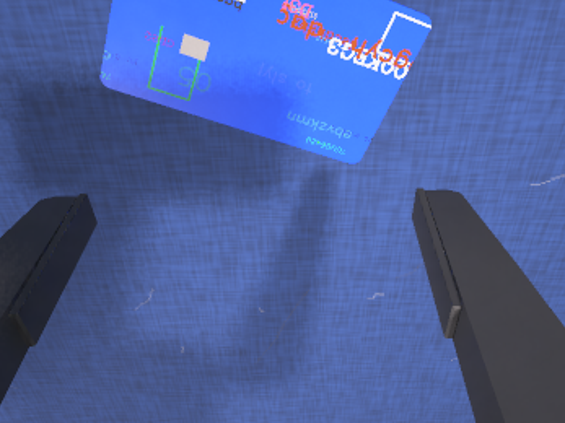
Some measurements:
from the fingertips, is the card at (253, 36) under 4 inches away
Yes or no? yes
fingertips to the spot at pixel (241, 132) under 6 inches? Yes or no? yes
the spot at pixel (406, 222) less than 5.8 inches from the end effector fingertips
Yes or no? yes
